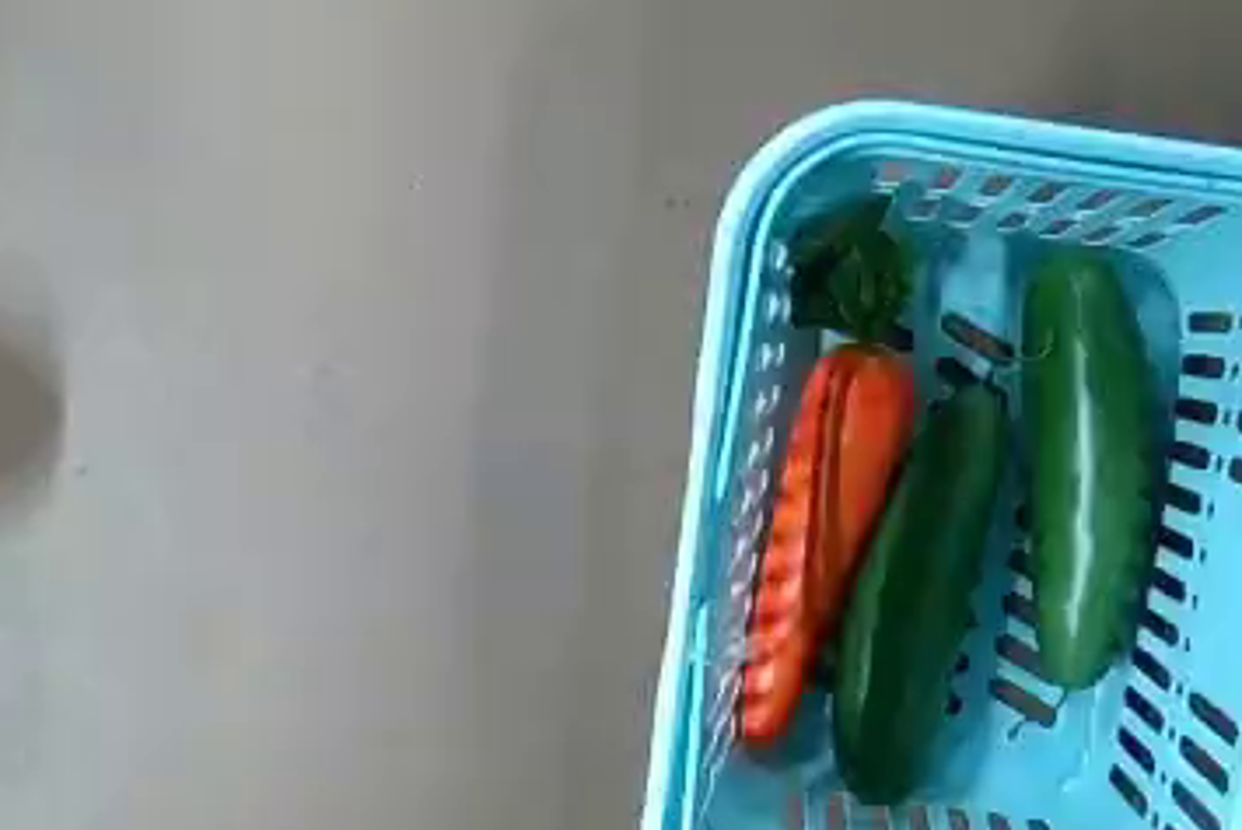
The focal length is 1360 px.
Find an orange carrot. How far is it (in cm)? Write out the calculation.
Pixel: (823, 530)
Edge pixels: (747, 742), (880, 344)
Apparent size = sqrt((880 - 747)**2 + (742 - 344)**2) = 420 px
Real size ~ 16.9 cm
Distance = focal length * real size / apparent size = 1360 * 16.9 / 420 = 54.7 cm
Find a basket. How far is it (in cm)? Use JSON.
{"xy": [1030, 551], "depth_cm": 54.4}
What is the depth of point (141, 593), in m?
0.559
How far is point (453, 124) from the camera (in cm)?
53.3
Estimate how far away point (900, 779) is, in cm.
53.4
